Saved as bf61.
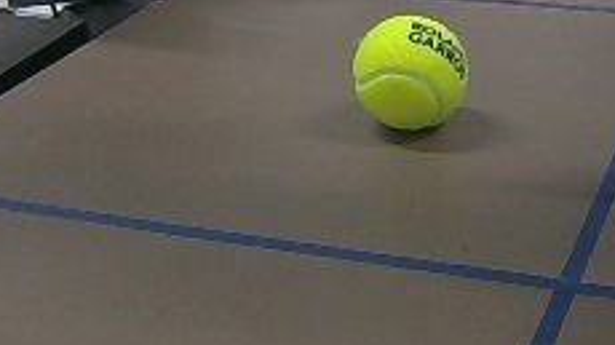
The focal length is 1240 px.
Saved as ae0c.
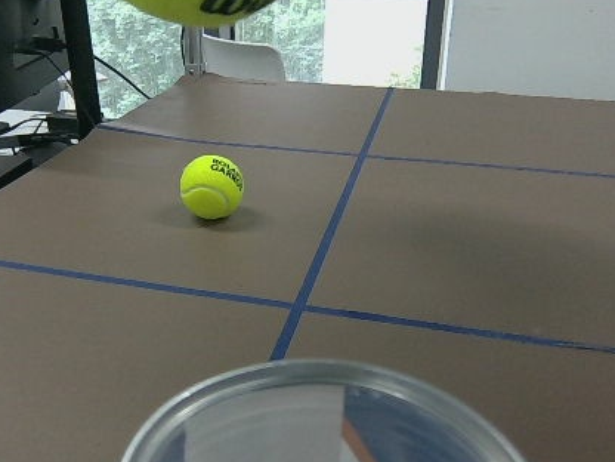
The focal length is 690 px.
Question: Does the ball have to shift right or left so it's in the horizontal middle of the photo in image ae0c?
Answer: Right.

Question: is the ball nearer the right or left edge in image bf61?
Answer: Right.

